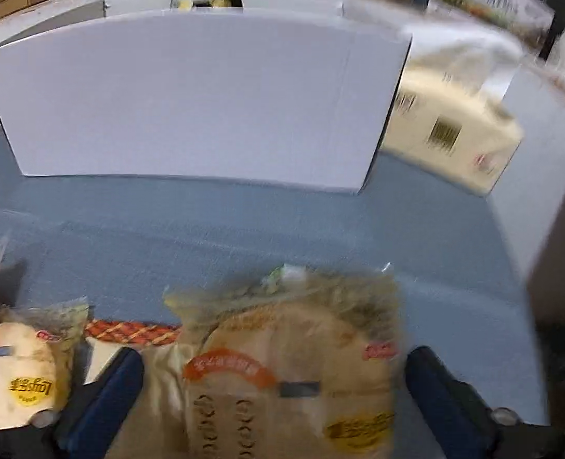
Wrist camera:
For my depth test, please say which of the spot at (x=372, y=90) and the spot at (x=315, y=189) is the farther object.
spot at (x=315, y=189)
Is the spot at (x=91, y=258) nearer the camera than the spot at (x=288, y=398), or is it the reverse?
spot at (x=288, y=398)
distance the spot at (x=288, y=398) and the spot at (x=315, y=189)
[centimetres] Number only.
16.5
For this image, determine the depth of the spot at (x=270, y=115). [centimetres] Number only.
18.8
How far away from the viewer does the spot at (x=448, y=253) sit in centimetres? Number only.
21.0
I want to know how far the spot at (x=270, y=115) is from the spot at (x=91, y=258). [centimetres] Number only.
13.9
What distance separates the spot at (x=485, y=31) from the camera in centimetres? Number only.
19.7
